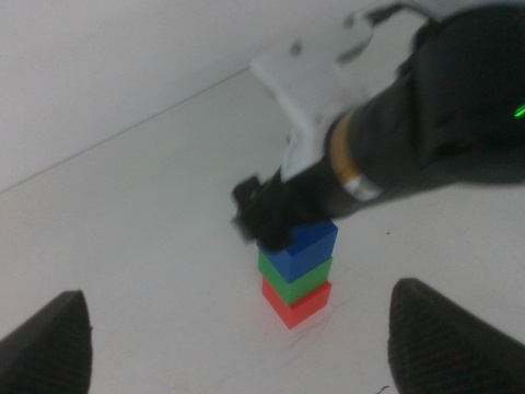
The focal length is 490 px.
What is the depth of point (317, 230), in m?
0.42
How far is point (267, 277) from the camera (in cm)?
48.8
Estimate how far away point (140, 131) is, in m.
0.73
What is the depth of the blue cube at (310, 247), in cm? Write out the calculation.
Actual size ~ 6.0 cm
Opposite edges: (272, 263), (335, 238)
Size in pixels = sqrt((335 - 272)**2 + (263 - 238)**2) = 68 px
Depth = focal length * actual size / size in pixels = 490 * 6.0 / 68 = 43.2 cm
